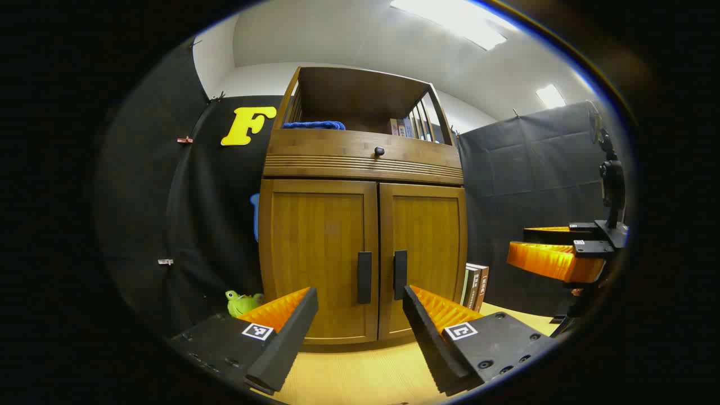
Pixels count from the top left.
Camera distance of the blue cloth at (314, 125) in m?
0.484m
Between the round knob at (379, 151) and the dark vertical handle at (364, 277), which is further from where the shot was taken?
the round knob
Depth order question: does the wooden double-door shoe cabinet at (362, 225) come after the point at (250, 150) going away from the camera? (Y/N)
N
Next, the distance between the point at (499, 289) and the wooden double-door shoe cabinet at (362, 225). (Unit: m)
1.231m
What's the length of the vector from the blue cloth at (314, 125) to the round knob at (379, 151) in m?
0.226m
